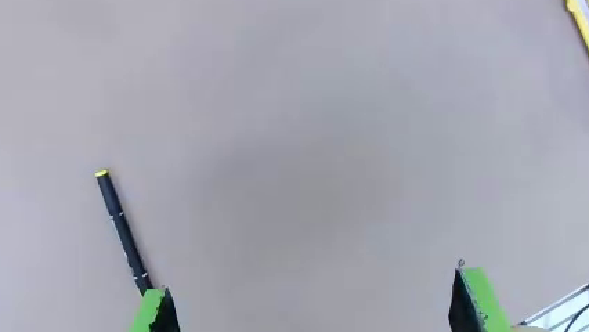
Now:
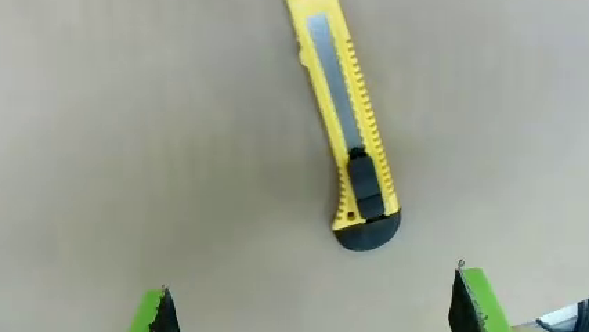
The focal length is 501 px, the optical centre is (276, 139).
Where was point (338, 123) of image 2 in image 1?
out of view
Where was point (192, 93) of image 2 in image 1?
[505, 43]
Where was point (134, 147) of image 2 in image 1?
[468, 93]
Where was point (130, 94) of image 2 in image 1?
[462, 52]
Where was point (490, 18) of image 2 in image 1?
out of view
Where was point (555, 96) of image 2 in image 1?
out of view
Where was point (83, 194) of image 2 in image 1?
[428, 142]
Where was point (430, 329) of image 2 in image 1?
out of view
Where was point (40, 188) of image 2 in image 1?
[389, 147]
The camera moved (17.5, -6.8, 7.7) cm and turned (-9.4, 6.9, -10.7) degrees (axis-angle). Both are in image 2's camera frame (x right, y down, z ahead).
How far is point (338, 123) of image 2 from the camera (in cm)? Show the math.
Match in image 1: out of view, so can't triangulate
Depth by eye ≈ 24.0 cm
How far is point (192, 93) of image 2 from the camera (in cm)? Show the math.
Match in image 1: (505, 43)
Lens distortion: too large to triangulate
Depth by eye ≈ 24.5 cm
